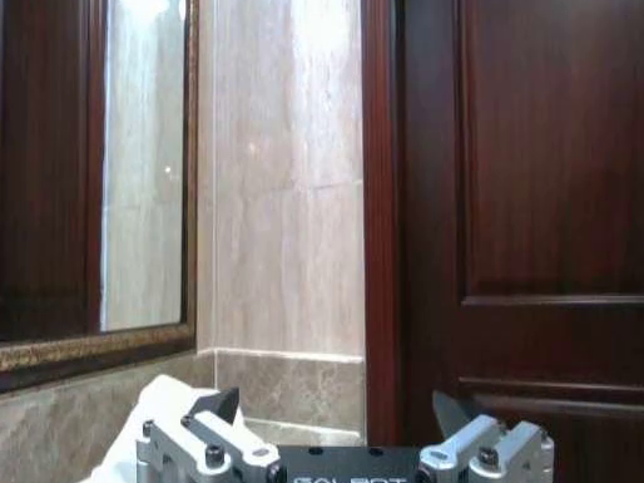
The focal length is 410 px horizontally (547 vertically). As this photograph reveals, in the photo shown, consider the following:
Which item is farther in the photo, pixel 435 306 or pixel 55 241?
pixel 55 241

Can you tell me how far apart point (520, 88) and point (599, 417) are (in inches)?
21.13

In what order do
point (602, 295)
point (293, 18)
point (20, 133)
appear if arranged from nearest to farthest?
point (602, 295) < point (293, 18) < point (20, 133)

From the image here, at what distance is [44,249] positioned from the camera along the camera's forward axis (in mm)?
1198

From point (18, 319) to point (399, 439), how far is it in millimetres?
1165

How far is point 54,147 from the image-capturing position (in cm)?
121.0

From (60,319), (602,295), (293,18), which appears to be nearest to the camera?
(602,295)

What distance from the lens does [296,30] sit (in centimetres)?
99.1

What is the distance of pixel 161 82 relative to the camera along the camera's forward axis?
1.098m

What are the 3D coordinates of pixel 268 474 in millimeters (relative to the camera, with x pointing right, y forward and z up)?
(-16, 117, -51)

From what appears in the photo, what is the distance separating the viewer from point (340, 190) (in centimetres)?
91.7

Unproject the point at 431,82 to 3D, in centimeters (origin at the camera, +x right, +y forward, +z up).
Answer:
(25.4, 96.2, 27.8)

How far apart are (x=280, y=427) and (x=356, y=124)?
0.529 meters

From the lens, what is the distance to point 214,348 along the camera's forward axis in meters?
0.963

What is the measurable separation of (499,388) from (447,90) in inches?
20.09

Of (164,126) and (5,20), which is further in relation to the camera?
(5,20)

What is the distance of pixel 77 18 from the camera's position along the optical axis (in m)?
1.227

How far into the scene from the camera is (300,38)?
3.238ft

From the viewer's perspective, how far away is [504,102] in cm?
91.0

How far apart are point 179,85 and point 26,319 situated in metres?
0.757

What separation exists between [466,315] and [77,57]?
1.216 meters

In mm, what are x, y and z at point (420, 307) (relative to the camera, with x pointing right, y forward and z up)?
(224, 929, -113)

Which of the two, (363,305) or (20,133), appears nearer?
(363,305)
